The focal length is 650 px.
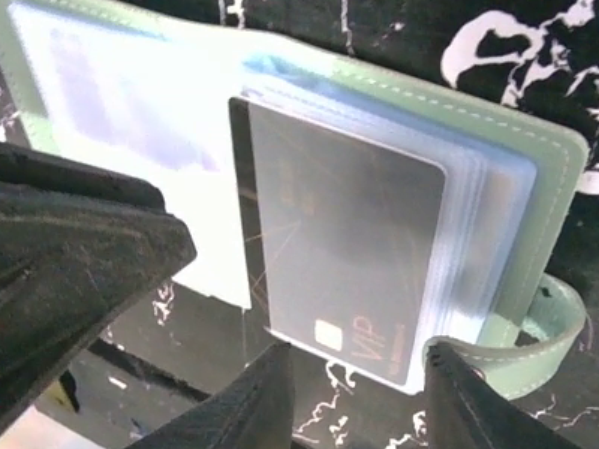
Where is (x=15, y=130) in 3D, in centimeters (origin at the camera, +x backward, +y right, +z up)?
(-24.2, -9.9, 3.2)

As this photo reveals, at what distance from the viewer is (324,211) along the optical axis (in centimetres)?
16.7

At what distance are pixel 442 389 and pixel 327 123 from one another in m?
0.067

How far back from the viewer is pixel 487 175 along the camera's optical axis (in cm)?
13.6

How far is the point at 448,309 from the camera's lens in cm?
16.4

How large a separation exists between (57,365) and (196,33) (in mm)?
84

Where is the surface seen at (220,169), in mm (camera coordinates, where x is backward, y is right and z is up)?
(-179, -20, 14)

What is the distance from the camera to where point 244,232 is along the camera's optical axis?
19.2 cm

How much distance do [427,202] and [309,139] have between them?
0.104 feet

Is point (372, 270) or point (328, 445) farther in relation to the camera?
point (328, 445)

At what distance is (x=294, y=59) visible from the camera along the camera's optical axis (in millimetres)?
150

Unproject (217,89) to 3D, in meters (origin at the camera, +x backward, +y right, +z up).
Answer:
(-0.161, -0.019, 0.032)

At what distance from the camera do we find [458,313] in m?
0.164

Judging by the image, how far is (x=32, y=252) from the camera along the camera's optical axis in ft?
0.450

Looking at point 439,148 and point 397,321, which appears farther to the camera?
point 397,321

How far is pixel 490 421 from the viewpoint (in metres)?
0.091

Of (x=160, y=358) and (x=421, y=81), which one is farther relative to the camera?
(x=160, y=358)

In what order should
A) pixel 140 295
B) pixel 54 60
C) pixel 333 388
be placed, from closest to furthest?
pixel 140 295
pixel 54 60
pixel 333 388

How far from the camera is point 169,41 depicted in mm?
164

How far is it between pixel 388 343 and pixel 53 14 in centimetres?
12.5

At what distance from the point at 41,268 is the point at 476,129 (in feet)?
0.312

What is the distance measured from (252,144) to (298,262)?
0.039 m

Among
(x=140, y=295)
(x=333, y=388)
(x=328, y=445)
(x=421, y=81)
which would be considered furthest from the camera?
(x=328, y=445)
